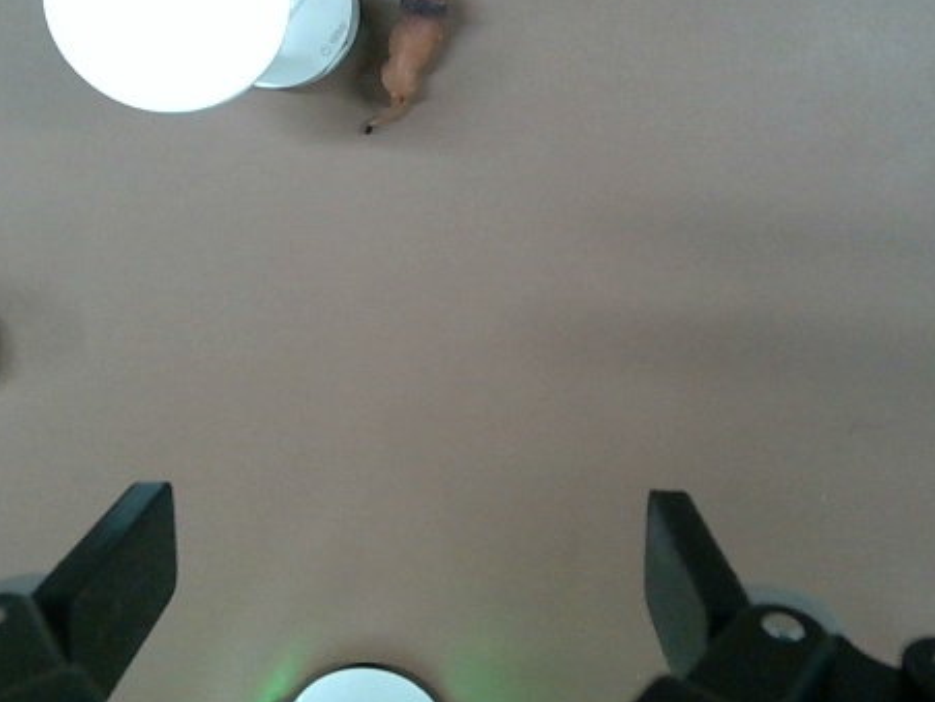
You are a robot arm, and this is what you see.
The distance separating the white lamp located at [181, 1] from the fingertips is 31 cm.
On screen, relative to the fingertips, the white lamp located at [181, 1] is higher.
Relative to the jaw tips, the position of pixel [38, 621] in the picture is lower.
